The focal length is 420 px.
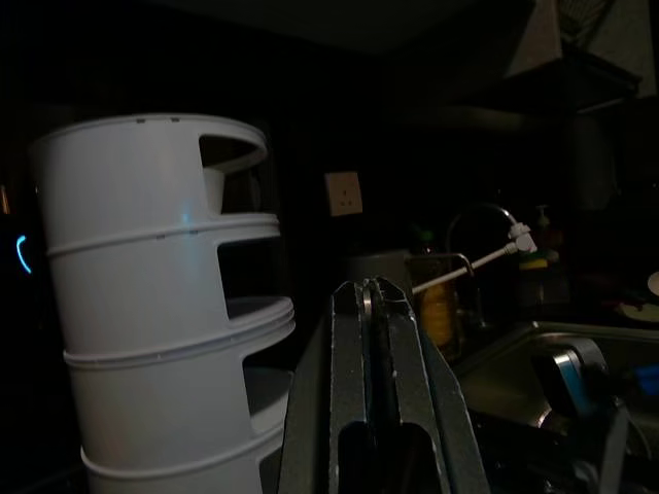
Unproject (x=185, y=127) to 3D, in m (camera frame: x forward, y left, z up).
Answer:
(0.367, 0.129, 0.103)

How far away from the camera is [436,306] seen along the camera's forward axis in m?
0.817

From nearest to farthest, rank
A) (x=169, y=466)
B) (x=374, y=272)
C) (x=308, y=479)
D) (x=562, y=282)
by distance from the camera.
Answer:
(x=308, y=479), (x=169, y=466), (x=374, y=272), (x=562, y=282)

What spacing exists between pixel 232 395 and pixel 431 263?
0.526 meters

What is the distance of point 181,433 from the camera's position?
353 millimetres

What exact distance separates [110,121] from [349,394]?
362mm

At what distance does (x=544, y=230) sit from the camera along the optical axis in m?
1.189

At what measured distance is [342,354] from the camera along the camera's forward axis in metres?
0.076

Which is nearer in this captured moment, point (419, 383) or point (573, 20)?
point (419, 383)

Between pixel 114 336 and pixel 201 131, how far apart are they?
0.192 meters

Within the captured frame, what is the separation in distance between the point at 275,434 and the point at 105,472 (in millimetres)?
147

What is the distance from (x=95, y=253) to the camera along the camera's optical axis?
352 mm

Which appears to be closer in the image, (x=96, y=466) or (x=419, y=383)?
(x=419, y=383)

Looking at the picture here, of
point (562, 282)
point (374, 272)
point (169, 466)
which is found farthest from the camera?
point (562, 282)

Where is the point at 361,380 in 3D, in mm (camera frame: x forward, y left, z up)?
(71, -5, -23)

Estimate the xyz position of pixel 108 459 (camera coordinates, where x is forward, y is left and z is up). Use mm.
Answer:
(356, 193, -185)

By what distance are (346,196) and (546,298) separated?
2.169ft

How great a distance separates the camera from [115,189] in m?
0.351

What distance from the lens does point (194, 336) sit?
0.356 m

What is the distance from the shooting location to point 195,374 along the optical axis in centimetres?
35.8

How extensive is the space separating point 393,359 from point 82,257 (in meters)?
0.359

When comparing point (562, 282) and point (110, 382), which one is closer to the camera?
point (110, 382)

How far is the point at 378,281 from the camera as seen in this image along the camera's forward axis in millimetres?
96
